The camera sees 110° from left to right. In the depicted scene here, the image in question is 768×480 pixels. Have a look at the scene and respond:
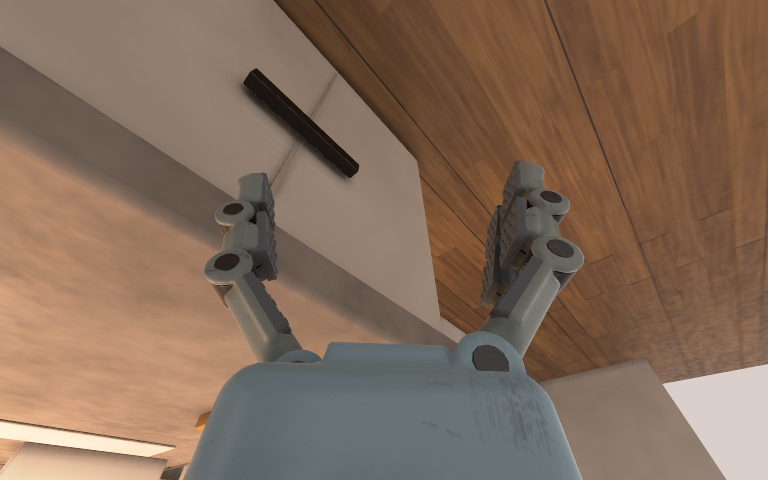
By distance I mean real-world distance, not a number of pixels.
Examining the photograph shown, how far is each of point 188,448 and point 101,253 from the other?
3.637ft

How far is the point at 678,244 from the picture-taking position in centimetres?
153.8

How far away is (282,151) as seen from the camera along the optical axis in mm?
495

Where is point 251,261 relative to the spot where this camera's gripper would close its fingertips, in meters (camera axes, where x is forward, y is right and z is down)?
(-0.049, -0.047, 0.032)

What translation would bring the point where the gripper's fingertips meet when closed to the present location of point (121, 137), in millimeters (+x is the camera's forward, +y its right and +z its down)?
(99, -234, -66)

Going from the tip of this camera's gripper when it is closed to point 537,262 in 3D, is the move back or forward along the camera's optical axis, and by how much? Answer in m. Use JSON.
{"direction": "back", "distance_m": 0.062}

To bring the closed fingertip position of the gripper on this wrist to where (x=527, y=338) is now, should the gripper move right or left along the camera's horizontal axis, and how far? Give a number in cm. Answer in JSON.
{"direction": "right", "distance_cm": 3.5}

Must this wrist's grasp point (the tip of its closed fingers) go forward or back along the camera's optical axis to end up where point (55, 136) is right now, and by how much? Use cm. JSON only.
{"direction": "forward", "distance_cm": 6.3}

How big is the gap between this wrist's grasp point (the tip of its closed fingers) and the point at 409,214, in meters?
0.675

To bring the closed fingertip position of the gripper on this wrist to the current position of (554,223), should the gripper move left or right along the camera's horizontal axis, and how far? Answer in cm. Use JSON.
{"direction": "right", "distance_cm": 6.2}

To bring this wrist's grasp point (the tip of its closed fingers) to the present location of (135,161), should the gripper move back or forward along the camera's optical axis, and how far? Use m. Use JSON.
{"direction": "forward", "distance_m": 0.098}

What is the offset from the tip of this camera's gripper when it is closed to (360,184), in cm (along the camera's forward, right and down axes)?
(52.3, -5.8, -11.0)

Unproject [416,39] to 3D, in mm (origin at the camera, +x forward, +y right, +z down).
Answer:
(909, 108, -665)

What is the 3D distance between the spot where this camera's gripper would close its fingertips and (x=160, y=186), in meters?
0.230

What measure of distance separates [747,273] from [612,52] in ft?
6.147

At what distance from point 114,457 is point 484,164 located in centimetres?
190.3

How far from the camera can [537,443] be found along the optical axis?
0.152ft

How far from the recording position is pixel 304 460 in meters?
0.043

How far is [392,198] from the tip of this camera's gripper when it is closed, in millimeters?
638

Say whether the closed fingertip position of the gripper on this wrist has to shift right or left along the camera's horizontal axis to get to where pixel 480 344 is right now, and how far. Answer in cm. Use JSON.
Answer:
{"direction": "right", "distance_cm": 2.1}
